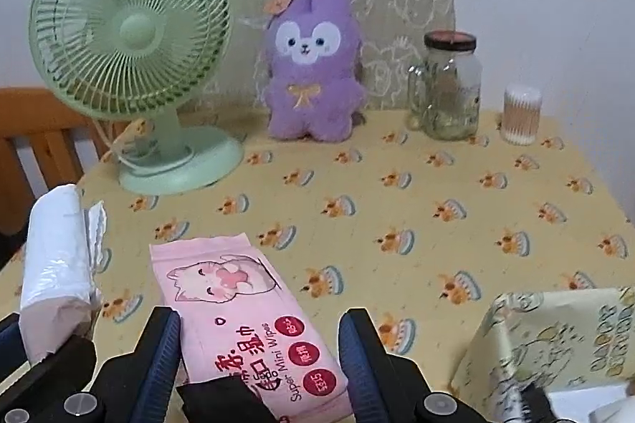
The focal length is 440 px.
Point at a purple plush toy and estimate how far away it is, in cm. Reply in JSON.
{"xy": [314, 67], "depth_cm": 55.8}
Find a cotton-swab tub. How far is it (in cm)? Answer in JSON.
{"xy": [522, 114], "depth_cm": 51.0}
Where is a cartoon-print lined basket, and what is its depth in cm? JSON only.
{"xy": [615, 318], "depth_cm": 18.4}
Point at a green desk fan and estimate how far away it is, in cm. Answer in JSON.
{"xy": [135, 39], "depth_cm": 39.2}
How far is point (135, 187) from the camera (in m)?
0.554
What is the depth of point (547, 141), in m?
0.528
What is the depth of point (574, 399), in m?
0.213
